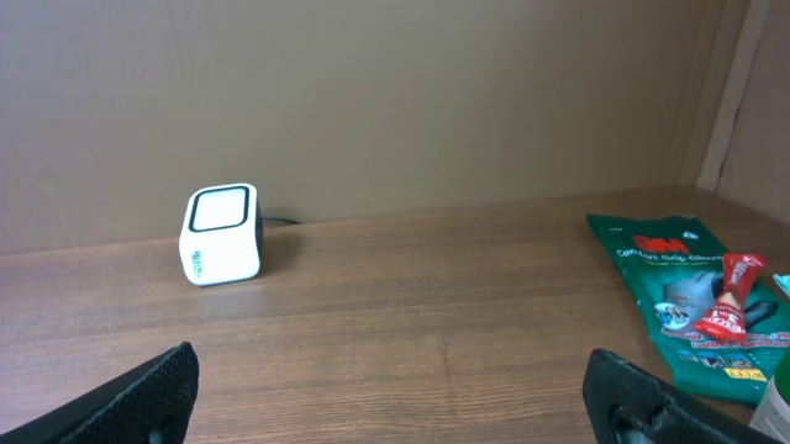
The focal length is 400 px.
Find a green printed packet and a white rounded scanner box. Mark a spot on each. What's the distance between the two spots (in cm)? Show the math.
Green printed packet: at (664, 252), depth ~ 46.0 cm
White rounded scanner box: at (220, 242), depth ~ 47.7 cm
Offset in the image plane ~ 52.1 cm
Depth offset = 47.7 - 46.0 = 1.7 cm
Distance = sqrt(offset in the image plane**2 + depth offset**2) = sqrt(52.1**2 + 1.7**2) = 52.1 cm
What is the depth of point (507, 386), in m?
0.321
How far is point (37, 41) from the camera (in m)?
0.504
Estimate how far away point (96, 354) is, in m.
0.396
